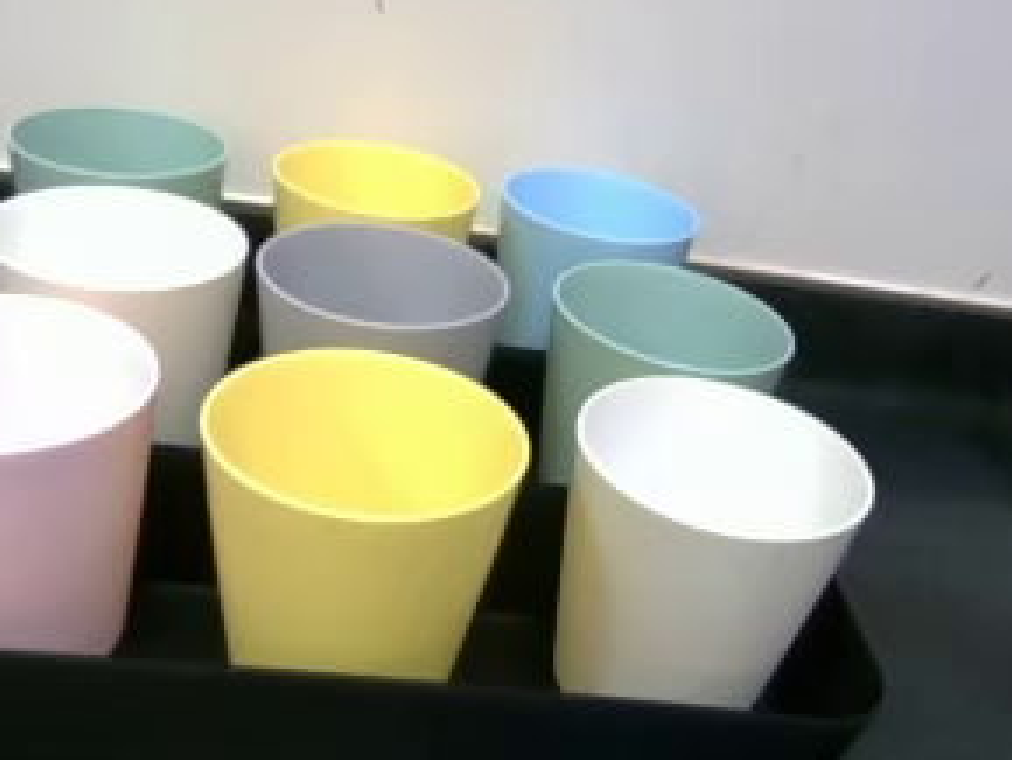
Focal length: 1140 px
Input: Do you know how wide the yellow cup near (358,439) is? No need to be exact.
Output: Probably around 6cm.
